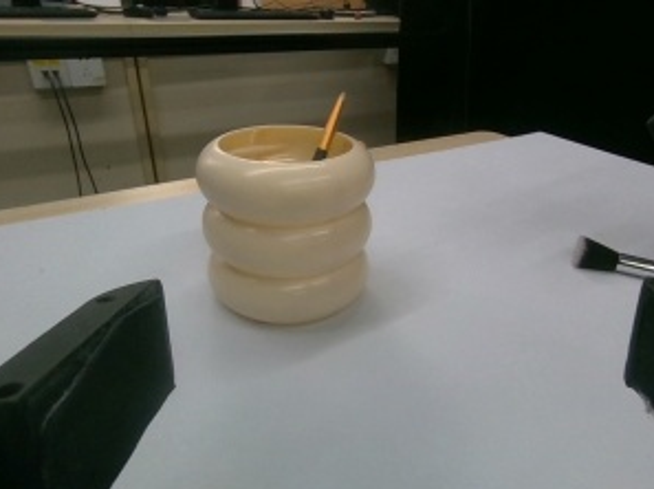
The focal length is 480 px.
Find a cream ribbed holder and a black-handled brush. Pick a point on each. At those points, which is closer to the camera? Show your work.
Cream ribbed holder: at (287, 223), depth ≈ 25.1 cm
Black-handled brush: at (595, 256), depth ≈ 35.3 cm
Comparison: 25.1 < 35.3
Answer: cream ribbed holder
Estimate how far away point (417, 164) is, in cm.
56.1
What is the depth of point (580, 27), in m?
1.148
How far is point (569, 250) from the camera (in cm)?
38.6
